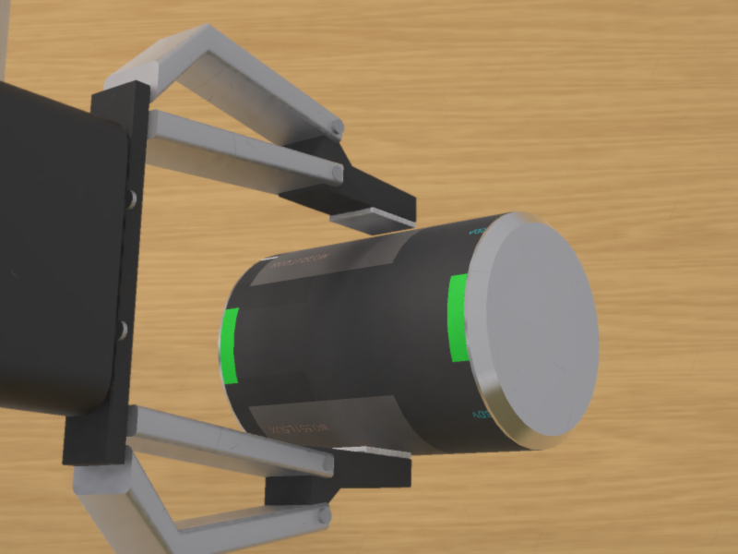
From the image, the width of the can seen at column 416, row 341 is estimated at 7.2 centimetres.
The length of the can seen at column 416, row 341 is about 12.6 centimetres.
